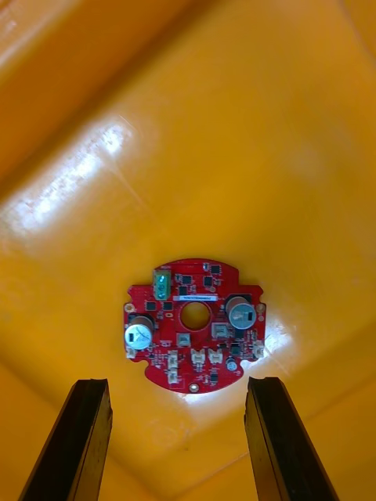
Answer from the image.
Query: Tell me how wide the board located at 195,325 is. Say it as you would aloud.
Result: Nine centimetres
